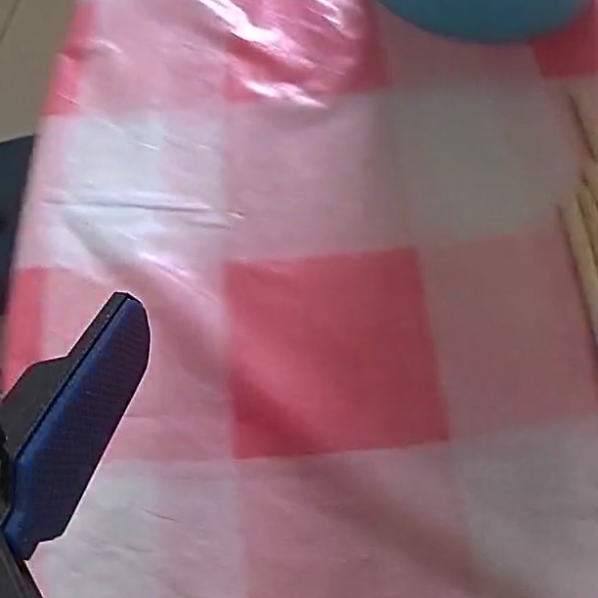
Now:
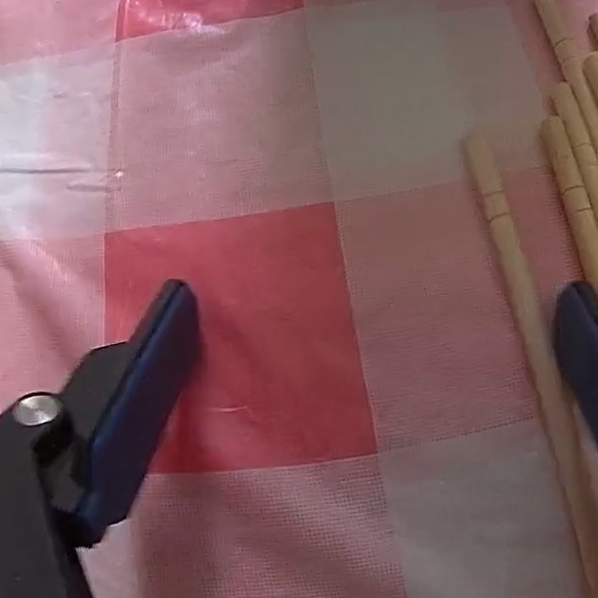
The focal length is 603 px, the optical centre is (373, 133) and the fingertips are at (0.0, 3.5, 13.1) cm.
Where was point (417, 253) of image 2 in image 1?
[483, 288]
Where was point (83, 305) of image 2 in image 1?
[207, 320]
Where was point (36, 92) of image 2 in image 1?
[153, 140]
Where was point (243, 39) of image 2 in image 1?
[339, 112]
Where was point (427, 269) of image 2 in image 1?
[491, 300]
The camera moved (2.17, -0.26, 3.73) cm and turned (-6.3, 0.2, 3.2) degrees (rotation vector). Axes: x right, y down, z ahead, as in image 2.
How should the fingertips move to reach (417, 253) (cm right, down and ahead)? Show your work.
In image 1: (483, 288)
Lens distortion: small
Without the rotation = (483, 288) rotated by (6.3, -0.2, -3.2) degrees = (485, 213)
Disparity in x = 485 - 417 = 68 px
Pixels from centre = 485 - 373 = 112 px
Depth = (focal length * move right - pixels from centre * move ahead) / disparity = (603 * 2.17 - 112 * 3.73) / 68 = (1308.51 - 417.76) / 68 = 890.75 / 68 = 13.1 cm
Right of the camera = (x - centre x) * depth / focal length = (417 - 373) * 13.1 / 603 = 1.0 cm
Down from the camera = (y - centre y) * depth / focal length = (253 - 133) * 13.1 / 603 = 2.6 cm
Offset = (right, down, depth) - fingertips = (1.0, 2.6, 13.1) - (0.0, 3.5, 13.1) = (1.0, -0.9, 0.0) cm
Is that point where the fingertips would close? yes
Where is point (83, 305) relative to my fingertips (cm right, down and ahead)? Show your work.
In image 1: (207, 320)
Lens distortion: too large to triangulate
Estimated depth: about 12.1 cm
Right of the camera: about -6.5 cm
Down from the camera: about 3.9 cm
Offset = (right, down, depth) - fingertips = (-6.5, 3.9, 12.1) - (0.0, 3.5, 13.1) = (-6.5, 0.4, -1.0) cm
Is that point where the fingertips would close? no
